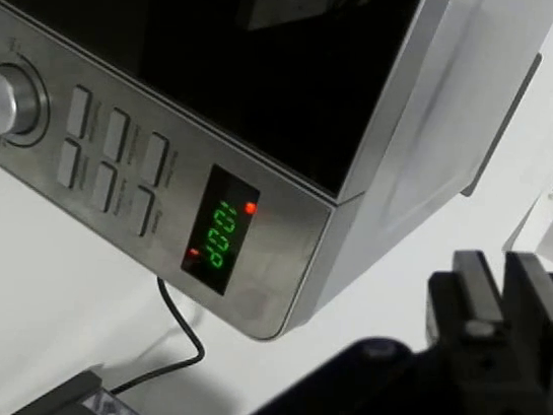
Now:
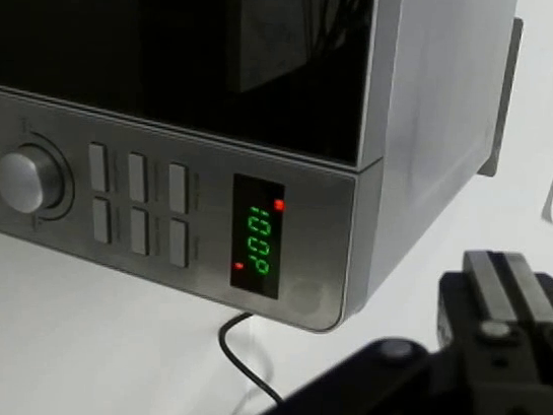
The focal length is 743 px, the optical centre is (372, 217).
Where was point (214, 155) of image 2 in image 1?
[198, 140]
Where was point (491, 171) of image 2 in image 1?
[470, 192]
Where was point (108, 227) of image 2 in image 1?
[72, 173]
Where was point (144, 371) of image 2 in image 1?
[73, 288]
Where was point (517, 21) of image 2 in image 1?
[538, 56]
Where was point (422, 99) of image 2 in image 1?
[421, 138]
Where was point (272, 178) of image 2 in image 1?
[249, 180]
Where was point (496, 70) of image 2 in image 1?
[501, 106]
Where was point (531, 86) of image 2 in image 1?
[529, 122]
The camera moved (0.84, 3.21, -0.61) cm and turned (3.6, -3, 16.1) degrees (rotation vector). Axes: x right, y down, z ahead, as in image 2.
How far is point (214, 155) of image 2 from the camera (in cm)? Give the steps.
In image 1: (198, 140)
Lens distortion: small
With the camera's turn undone = (198, 140) rotated by (-3.6, 3, -16.1) degrees = (231, 232)
Shift in y = 232 − 155 = 77 px
Pixels from centre = 232 − 217 = 15 px
Depth = (focal length × move down − pixels from centre × move ahead) ÷ shift = (743 × 3.21 − 15 × (-0.61)) ÷ 77 = (2385.03 − (-9.15)) ÷ 77 = 2394.18 ÷ 77 = 31.1 cm
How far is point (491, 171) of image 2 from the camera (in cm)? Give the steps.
In image 1: (470, 192)
Lens distortion: small
With the camera's turn undone = (470, 192) rotated by (-3.6, 3, -16.1) degrees = (505, 206)
Shift in y = 206 − 171 = 35 px
Pixels from centre = 206 − 217 = -11 px
Depth = (focal length × move down − pixels from centre × move ahead) ÷ shift = (743 × 3.21 − (-11) × (-0.61)) ÷ 35 = (2385.03 − 6.71) ÷ 35 = 2378.32 ÷ 35 = 68.0 cm
